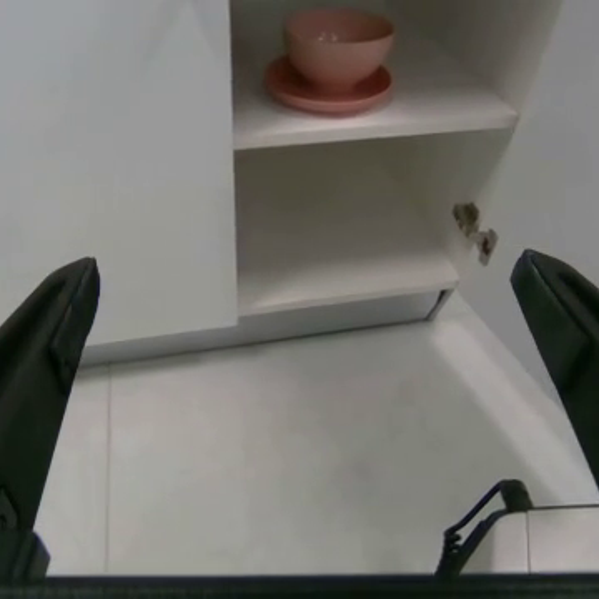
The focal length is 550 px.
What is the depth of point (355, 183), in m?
1.044
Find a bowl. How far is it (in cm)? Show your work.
Position in the image: (341, 27)
Opposite edges: (287, 50), (388, 50)
Size in the image = 388 - 287 = 101 px
Real size ≈ 12.7 cm
Depth = focal length * real size / size in the image = 550 * 12.7 / 101 = 69.2 cm
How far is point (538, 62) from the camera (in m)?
0.648
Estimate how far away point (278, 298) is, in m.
0.856
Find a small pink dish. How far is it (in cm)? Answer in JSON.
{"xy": [290, 89], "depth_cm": 69.1}
